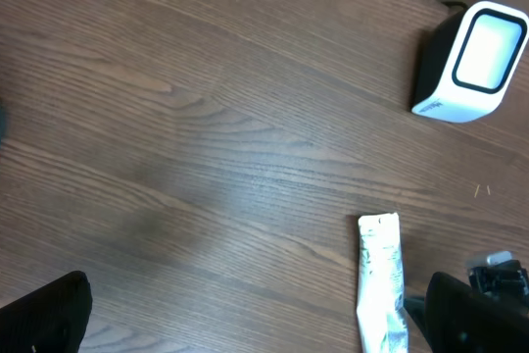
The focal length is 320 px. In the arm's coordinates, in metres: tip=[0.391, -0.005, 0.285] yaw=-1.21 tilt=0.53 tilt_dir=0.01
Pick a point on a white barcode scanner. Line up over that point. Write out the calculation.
White barcode scanner: at (472, 53)
Where the gripper would land: (203, 214)
Error right in the image ≈ 0.298 m
Error up in the image ≈ 0.188 m
Image right, in the arm's axes = (cos(yaw), sin(yaw)) = (cos(-1.21), sin(-1.21)) = (0.353, -0.936)
Image up, in the arm's axes = (-sin(yaw), cos(yaw)) = (0.936, 0.353)
Move = error right × image right + error up × image up = 0.298 × (0.353, -0.936) + 0.188 × (0.936, 0.353) = (0.281, -0.213) m
New position = tip + move = (0.391, -0.005) + (0.281, -0.213) = (0.672, -0.218) m
Distance to move = √(0.281² + (-0.213)²) = 0.353 m
Lined up already (within 0.02 m)? 0.353 ≥ 0.02, so no
